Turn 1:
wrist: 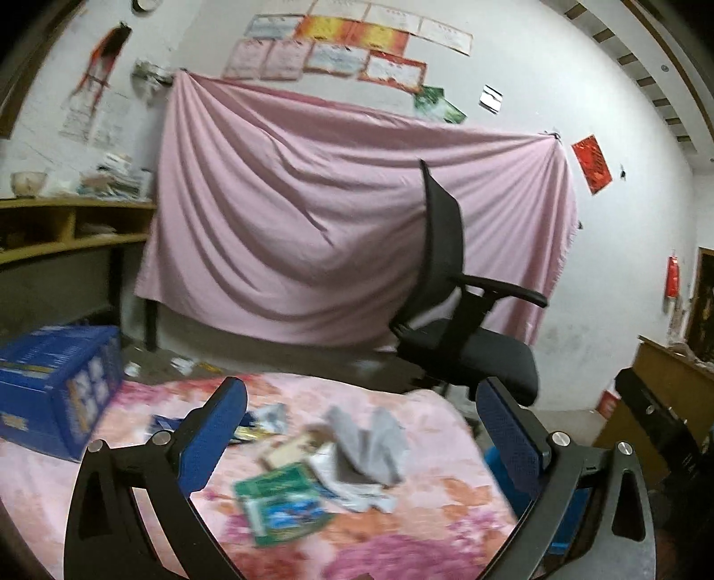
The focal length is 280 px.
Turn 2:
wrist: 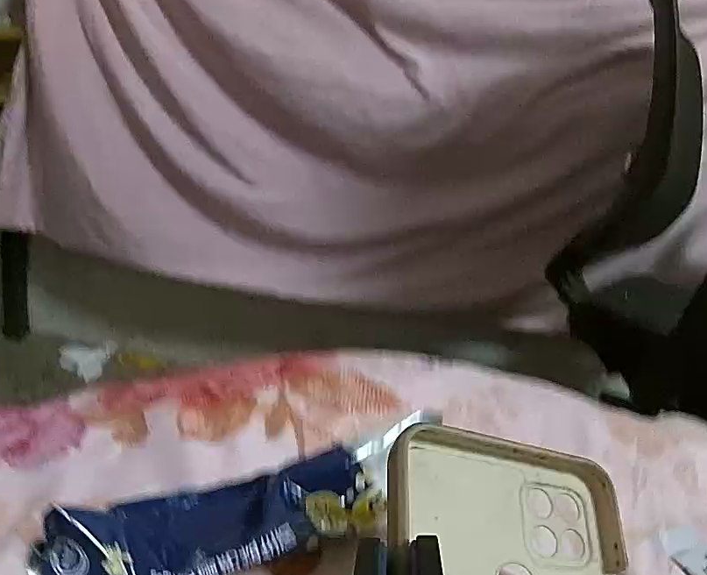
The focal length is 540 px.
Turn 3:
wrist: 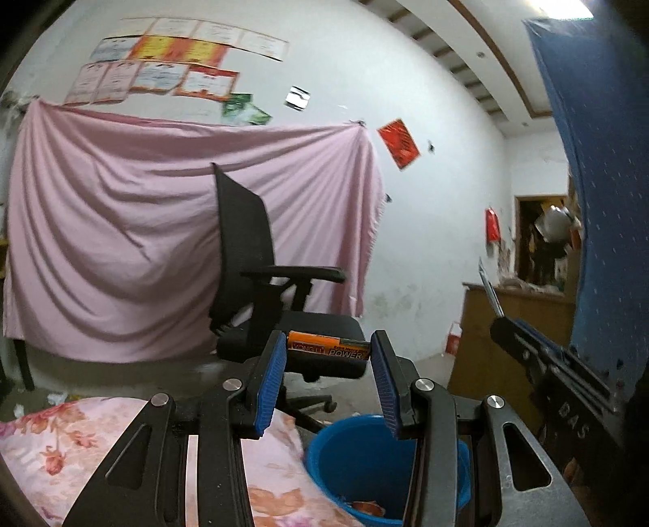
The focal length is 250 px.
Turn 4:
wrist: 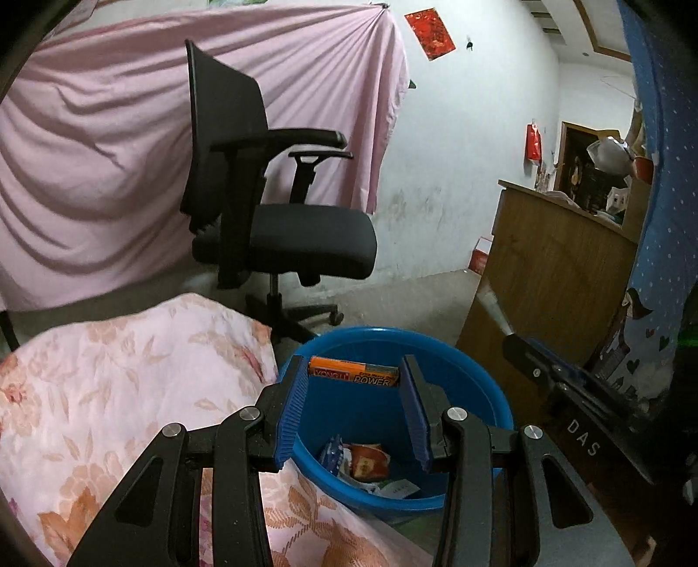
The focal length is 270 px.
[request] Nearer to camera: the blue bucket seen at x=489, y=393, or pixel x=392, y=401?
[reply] blue bucket seen at x=489, y=393
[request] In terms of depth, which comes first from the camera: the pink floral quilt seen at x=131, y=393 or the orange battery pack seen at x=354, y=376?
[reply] orange battery pack
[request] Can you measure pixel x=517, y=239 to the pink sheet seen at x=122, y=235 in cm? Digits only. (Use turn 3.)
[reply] 424.4
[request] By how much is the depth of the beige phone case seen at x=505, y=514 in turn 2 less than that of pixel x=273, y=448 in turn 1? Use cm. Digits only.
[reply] 11.0
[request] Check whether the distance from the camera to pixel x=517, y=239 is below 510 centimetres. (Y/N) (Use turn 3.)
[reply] Y
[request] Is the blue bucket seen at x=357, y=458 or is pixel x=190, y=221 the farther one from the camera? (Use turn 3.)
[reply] pixel x=190, y=221
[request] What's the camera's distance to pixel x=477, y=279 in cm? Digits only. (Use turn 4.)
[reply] 198.4
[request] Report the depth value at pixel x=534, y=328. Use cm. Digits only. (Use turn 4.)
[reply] 58.6
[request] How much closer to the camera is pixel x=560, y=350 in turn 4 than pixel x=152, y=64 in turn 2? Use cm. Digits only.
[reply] 34.2
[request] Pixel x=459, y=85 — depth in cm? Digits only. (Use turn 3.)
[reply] 209.0
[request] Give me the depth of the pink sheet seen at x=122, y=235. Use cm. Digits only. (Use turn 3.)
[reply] 70.9
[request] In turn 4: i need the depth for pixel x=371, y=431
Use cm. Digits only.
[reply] 44.0
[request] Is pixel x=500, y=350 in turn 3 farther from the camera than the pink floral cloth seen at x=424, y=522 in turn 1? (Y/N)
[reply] Y
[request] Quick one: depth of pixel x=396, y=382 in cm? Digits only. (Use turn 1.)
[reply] 122.5
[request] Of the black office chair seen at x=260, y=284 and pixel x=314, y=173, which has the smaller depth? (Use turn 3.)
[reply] black office chair seen at x=260, y=284
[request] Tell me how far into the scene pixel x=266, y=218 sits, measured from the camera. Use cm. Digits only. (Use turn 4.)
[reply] 62.8
